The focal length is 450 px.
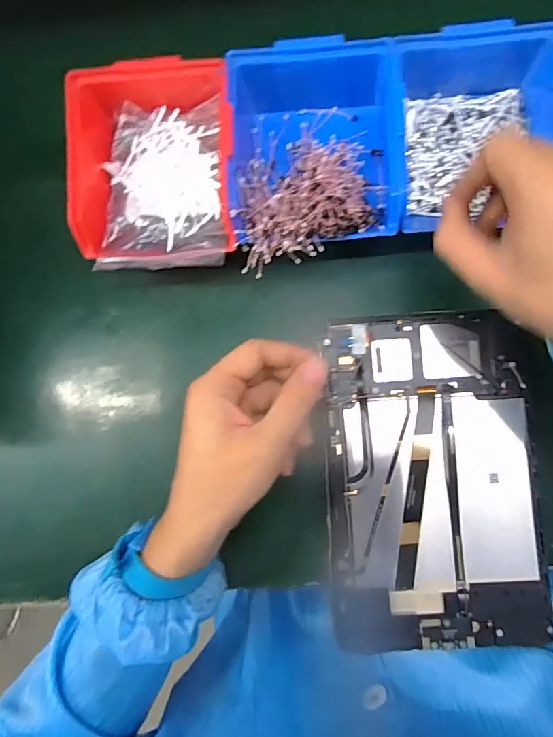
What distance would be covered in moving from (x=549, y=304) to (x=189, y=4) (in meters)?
0.854

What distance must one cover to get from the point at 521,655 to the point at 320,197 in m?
0.366

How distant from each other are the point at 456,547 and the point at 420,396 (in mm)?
113

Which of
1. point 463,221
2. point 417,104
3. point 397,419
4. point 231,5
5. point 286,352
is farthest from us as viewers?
point 231,5

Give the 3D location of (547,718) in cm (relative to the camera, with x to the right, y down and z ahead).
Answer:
(17.4, 22.3, 26.5)

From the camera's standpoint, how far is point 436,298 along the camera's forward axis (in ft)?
1.132

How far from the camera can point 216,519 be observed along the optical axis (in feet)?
0.870

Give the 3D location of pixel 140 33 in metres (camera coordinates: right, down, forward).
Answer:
(-0.214, -0.546, 0.776)

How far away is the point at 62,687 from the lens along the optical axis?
29.3 centimetres

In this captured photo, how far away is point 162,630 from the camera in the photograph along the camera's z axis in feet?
0.898

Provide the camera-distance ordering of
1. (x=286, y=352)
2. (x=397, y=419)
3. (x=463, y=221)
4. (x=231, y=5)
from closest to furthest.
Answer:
(x=463, y=221)
(x=286, y=352)
(x=397, y=419)
(x=231, y=5)

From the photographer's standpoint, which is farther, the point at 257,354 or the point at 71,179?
the point at 71,179

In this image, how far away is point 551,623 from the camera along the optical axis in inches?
11.80

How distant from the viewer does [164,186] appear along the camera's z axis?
1.191 ft

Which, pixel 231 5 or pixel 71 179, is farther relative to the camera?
pixel 231 5

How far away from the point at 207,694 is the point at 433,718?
0.171 m

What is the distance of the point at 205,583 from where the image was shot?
1.007 ft

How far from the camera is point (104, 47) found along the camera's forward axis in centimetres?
75.9

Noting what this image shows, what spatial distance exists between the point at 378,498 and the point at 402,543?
3.7 centimetres

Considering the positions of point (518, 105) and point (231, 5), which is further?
point (231, 5)

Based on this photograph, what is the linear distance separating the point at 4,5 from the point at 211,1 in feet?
1.058

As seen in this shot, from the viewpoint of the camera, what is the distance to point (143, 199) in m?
0.369

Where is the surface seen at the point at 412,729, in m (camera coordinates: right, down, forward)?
(0.097, 0.253, 0.302)
